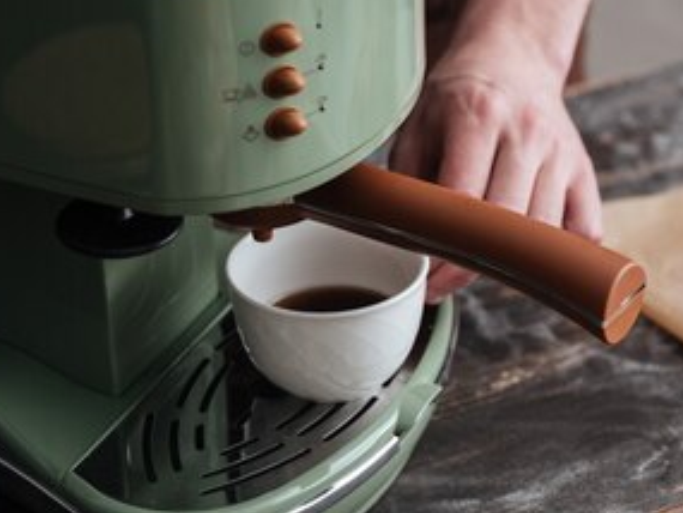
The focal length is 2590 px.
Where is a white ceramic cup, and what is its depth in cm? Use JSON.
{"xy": [324, 334], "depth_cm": 115.0}
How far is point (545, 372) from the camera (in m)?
1.32
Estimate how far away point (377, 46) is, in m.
1.08
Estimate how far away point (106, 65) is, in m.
1.03
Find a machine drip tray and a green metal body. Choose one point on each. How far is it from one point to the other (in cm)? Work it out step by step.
Machine drip tray: at (219, 461), depth ≈ 115.2 cm
Green metal body: at (154, 70), depth ≈ 102.2 cm
Gap across the image ≈ 16.5 cm
Depth gap = 115.2 - 102.2 = 13.0 cm
Distance = √(gap across the image² + depth gap²) = √(16.5² + 13.0²) = 21.0 cm
